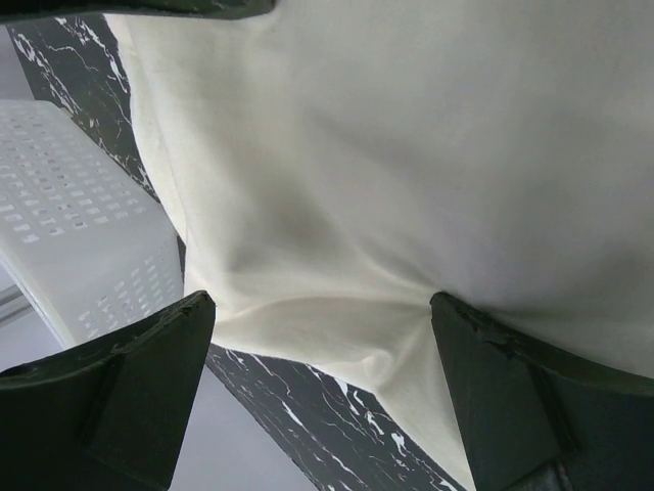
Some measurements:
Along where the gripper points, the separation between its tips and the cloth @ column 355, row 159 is 2.1 centimeters.
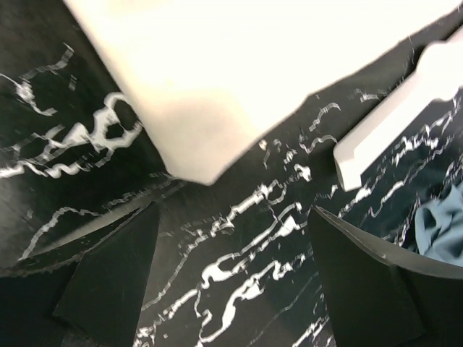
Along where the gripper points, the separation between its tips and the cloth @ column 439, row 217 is 13.0 centimeters.
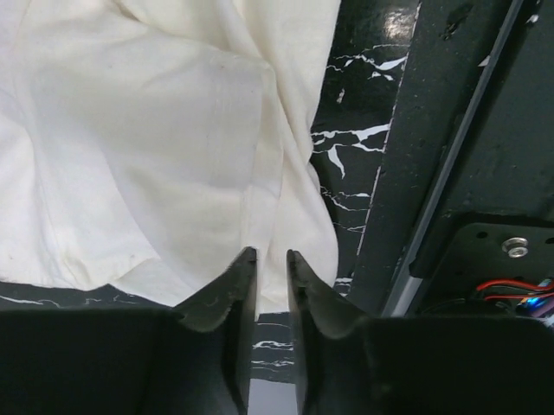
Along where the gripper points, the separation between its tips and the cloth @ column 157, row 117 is 5.7 centimeters.
